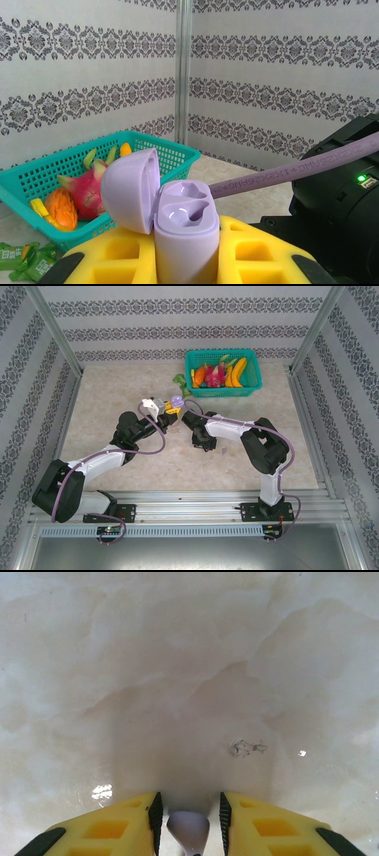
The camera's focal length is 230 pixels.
Is the camera more than 0.16 metres away from the small pale purple earbud at (189, 829)?
=> No
Not the pixel distance, the real one: how far is the point at (168, 694) from the small pale purple earbud at (189, 829)?
=> Around 0.050 metres
Give the depth of the point at (202, 844) relative to the camera.
=> Around 0.088 metres
In this picture, how far from the camera is the point at (198, 821)?
=> Around 0.088 metres
How far from the camera would you say the point at (53, 600) is?
=> Around 0.071 metres
